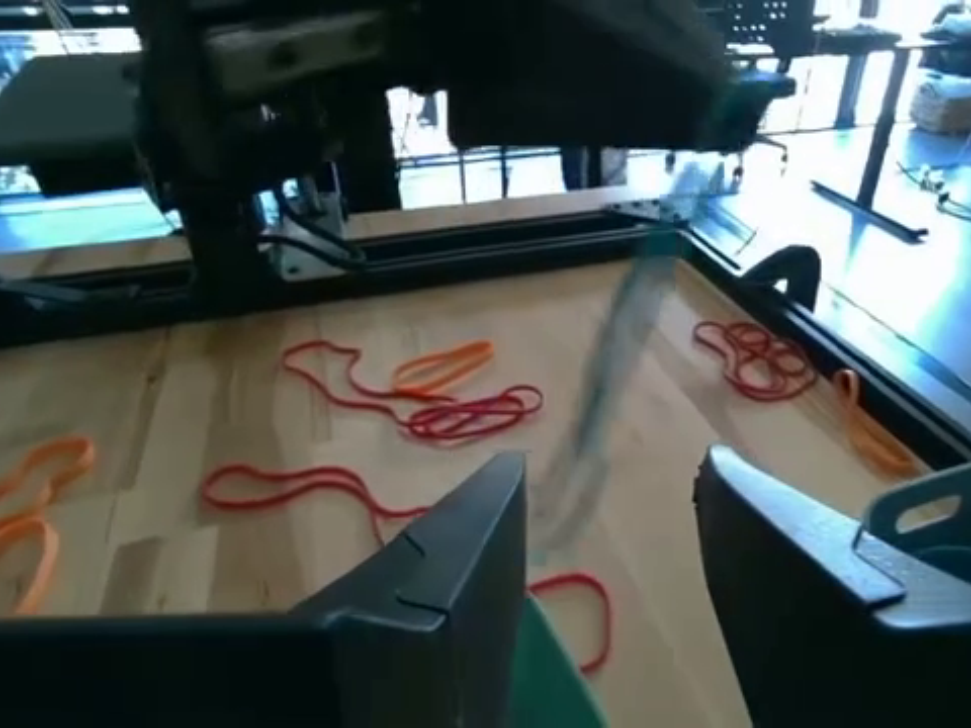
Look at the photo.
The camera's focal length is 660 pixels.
### Across and up/down, how far is the green basket seen at (561, 694) from where the TCP is pointing? (in inches) Format: JSON Use signs: + is right and up.
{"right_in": -0.4, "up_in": -4.2}

### how far ahead along the gripper direction is the green basket seen at (561, 694)
(in inches) Format: JSON
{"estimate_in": 2.2}

